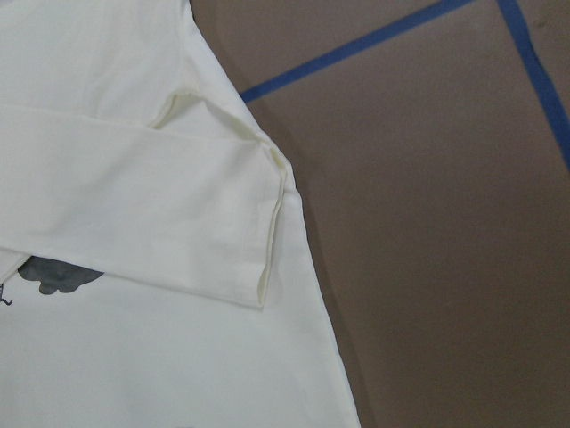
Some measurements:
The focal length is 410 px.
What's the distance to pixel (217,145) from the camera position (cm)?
31.9 cm
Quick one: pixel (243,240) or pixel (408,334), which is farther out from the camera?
Pixel (243,240)
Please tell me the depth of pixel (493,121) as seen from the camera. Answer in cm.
25.0 cm
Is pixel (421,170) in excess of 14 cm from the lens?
Yep
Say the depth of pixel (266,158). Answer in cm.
30.1 cm
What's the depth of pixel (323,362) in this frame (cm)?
27.0 cm
